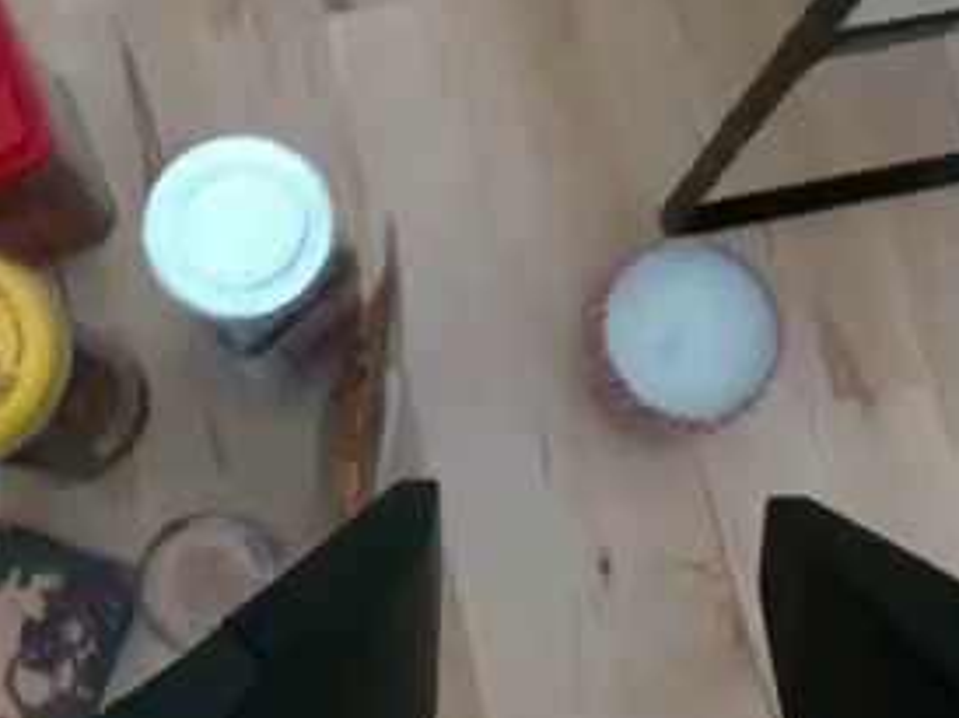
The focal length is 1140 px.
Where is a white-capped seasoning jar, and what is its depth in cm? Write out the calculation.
Pixel: (253, 260)
Edges: (194, 309), (324, 187)
Apparent size = √((324 − 194)² + (309 − 187)²) = 178 px
Physical size ≈ 4.2 cm
Depth = focal length × physical size ÷ apparent size = 1140 × 4.2 ÷ 178 = 26.9 cm
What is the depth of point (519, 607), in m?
0.364
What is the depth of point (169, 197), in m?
0.268
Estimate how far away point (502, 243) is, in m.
0.385
